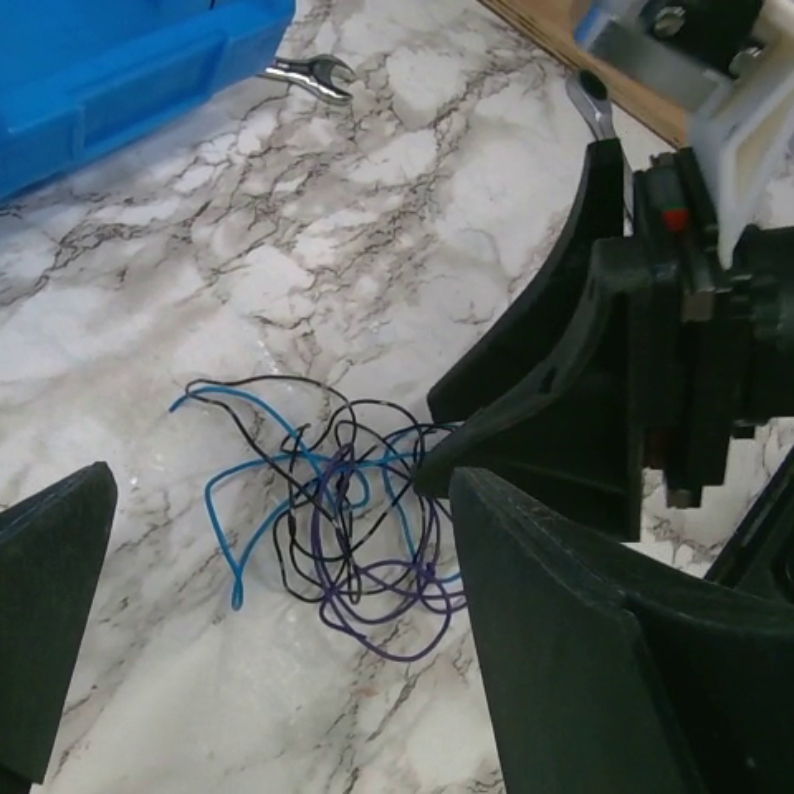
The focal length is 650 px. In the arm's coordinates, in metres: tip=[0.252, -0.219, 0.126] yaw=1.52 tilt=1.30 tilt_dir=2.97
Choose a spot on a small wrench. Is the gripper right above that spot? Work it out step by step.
Small wrench: pixel (315, 75)
Spot straight below the gripper: (174, 559)
Offset right in the image ≈ 0.050 m
Offset up in the image ≈ 0.259 m
Image right, in the arm's axes = (cos(yaw), sin(yaw)) = (cos(1.52), sin(1.52)) = (0.051, 0.999)
Image up, in the arm's axes = (-sin(yaw), cos(yaw)) = (-0.999, 0.051)
Move = offset right × image right + offset up × image up = 0.050 × (0.051, 0.999) + 0.259 × (-0.999, 0.051) = (-0.256, 0.063) m
New position = tip + move = (0.252, -0.219) + (-0.256, 0.063) = (-0.004, -0.156) m
Length of the move = √((-0.256)² + 0.063²) = 0.264 m
Lined up (within 0.02 m)? 0.264 ≥ 0.02, so no
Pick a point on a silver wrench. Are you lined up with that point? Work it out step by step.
Silver wrench: pixel (586, 90)
Spot straight below the gripper: (174, 559)
Offset right in the image ≈ 0.255 m
Offset up in the image ≈ 0.338 m
Image right, in the arm's axes = (cos(yaw), sin(yaw)) = (cos(1.52), sin(1.52)) = (0.051, 0.999)
Image up, in the arm's axes = (-sin(yaw), cos(yaw)) = (-0.999, 0.051)
Move = offset right × image right + offset up × image up = 0.255 × (0.051, 0.999) + 0.338 × (-0.999, 0.051) = (-0.325, 0.272) m
New position = tip + move = (0.252, -0.219) + (-0.325, 0.272) = (-0.073, 0.053) m
Length of the move = √((-0.325)² + 0.272²) = 0.424 m
Lined up (within 0.02 m)? 0.424 ≥ 0.02, so no
